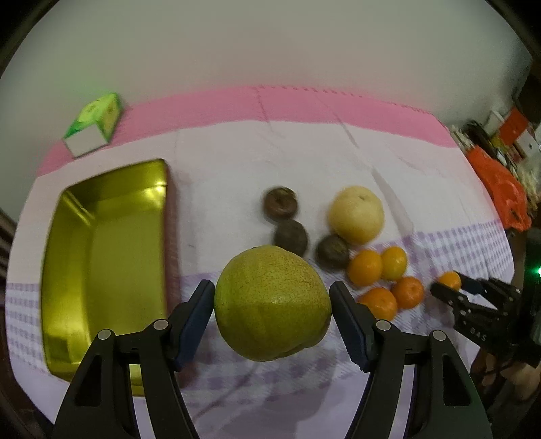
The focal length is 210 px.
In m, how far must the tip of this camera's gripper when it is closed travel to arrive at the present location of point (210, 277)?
0.084

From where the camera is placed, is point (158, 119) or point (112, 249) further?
point (158, 119)

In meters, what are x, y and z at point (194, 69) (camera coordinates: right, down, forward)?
(-0.154, -0.319, 0.305)

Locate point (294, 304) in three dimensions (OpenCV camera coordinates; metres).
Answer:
(0.010, 0.032, 0.083)

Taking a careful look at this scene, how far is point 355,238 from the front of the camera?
203mm

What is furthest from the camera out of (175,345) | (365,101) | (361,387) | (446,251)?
(365,101)

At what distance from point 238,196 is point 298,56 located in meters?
0.346

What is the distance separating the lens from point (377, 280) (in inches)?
7.34

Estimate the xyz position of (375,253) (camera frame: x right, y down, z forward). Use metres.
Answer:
(0.106, 0.025, 0.191)

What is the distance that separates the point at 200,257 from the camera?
0.199m

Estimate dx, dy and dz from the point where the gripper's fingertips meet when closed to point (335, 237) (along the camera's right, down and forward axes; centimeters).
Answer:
(6.4, -2.6, 7.0)

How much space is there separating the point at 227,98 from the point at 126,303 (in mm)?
382

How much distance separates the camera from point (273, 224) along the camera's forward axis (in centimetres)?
22.5

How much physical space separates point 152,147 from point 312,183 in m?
0.247

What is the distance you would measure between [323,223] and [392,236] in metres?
0.097

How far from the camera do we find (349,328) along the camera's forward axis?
7.8 cm

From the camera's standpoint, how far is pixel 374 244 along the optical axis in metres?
0.227

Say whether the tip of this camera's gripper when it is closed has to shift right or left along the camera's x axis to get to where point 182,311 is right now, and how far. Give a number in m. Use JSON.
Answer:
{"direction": "left", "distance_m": 0.038}

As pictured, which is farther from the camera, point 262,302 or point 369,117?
point 369,117

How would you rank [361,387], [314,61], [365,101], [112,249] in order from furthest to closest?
1. [365,101]
2. [314,61]
3. [112,249]
4. [361,387]

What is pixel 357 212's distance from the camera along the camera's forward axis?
194 mm

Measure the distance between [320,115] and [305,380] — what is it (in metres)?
0.406

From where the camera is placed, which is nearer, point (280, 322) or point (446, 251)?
point (280, 322)

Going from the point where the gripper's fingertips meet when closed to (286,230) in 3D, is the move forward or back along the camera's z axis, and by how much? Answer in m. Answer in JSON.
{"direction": "forward", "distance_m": 0.059}

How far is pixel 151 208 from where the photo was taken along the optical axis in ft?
0.712

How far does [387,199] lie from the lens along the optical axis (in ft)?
0.841

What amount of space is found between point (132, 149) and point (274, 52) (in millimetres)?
329
